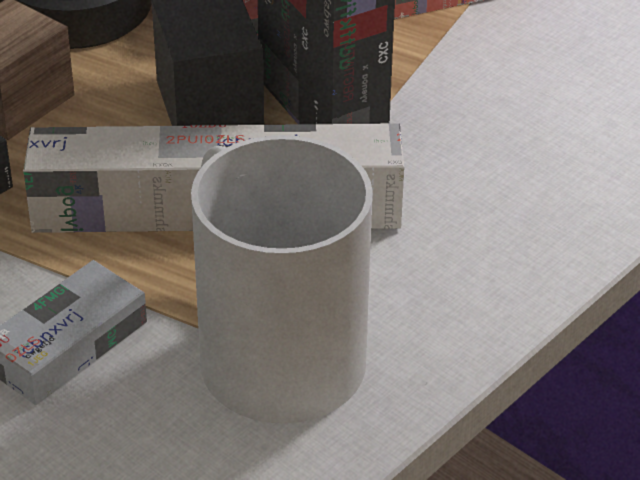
> What's the depth to the box at (68,330)? In centimetres, please. Round it.
87
> How far are the spot at pixel (493,297) and the spot at pixel (629,187) from each other? In centimetres, please. Round it.
12
> In the actual world, the block at (208,62) is how far from the spot at pixel (271,302)? In centimetres, please. Round it.
22
> The mug at (284,299) closer than 200 centimetres to the lens? True or false?
true
> From the camera, how far is the spot at pixel (233,406)? In centimetres, please. Round it.
85
